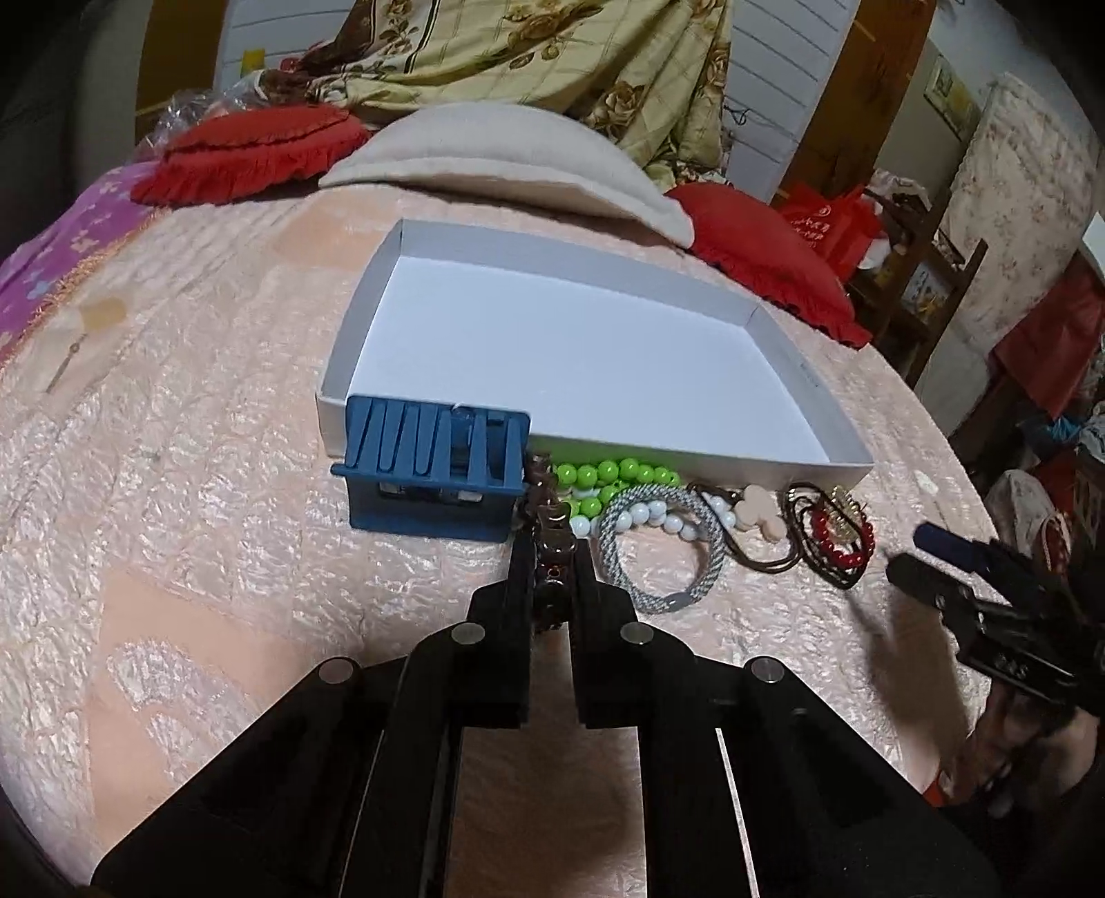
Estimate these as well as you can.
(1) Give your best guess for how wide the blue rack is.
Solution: 5.4 cm
